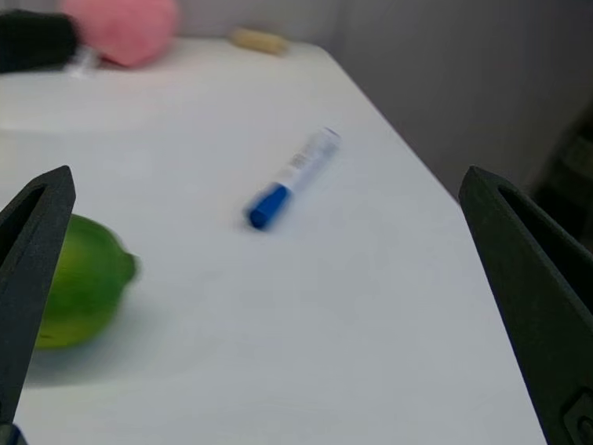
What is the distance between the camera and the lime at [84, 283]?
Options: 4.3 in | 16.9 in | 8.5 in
8.5 in
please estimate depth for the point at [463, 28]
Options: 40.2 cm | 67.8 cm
67.8 cm
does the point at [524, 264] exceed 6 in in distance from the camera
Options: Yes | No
No
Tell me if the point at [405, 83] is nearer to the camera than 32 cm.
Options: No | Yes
No
